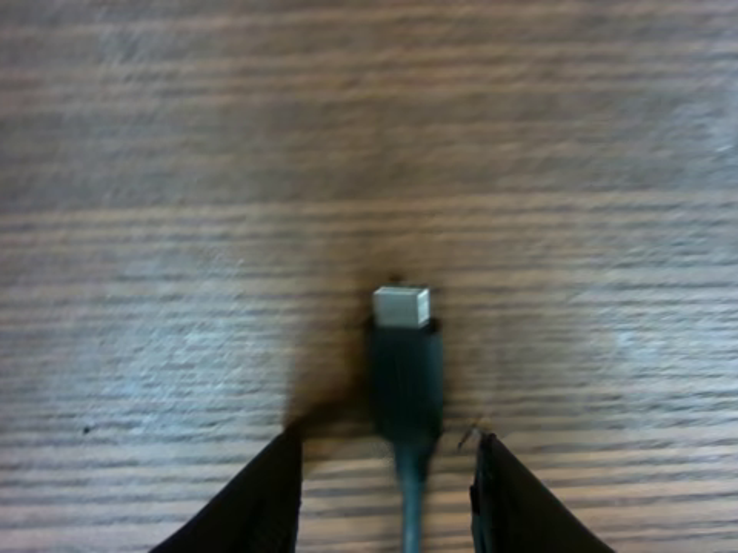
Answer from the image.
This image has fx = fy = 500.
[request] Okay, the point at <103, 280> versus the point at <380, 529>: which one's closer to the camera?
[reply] the point at <103, 280>
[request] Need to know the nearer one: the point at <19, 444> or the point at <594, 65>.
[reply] the point at <594, 65>
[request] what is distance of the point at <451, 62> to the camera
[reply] 6.7 centimetres
